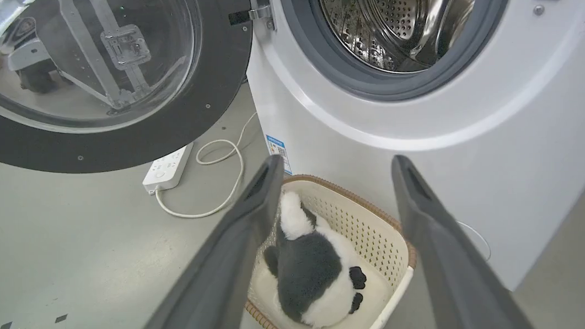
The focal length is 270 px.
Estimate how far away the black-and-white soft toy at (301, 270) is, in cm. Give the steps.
Actual size: about 13.9 cm
Edges: (277, 296), (337, 233)
Size in pixels = sqrt((337 - 277)^2 + (296 - 233)^2) = 87 px
Distance from the camera = focal length * actual size / size in pixels = 270 * 13.9 / 87 = 43.1 cm
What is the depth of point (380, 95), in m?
0.433
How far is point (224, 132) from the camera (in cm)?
102.6
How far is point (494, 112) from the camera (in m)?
0.328
